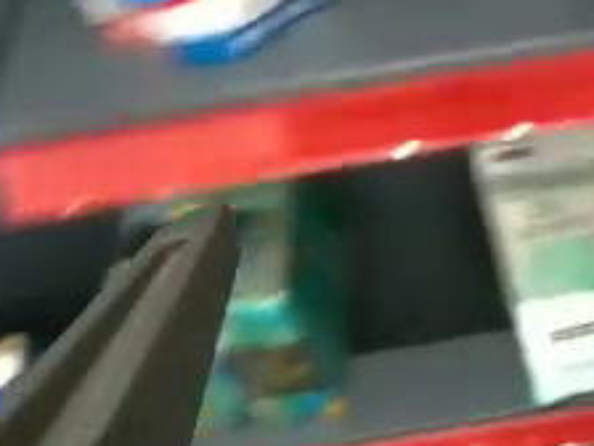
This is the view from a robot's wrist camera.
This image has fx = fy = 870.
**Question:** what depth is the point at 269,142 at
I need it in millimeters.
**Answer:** 477 millimeters

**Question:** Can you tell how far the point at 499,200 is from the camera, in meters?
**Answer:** 0.739 meters

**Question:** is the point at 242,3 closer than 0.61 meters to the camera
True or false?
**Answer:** True

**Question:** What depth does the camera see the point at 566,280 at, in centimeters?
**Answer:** 71.9 centimeters

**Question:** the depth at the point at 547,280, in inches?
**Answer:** 28.4 inches

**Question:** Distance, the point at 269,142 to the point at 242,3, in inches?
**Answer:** 2.9 inches

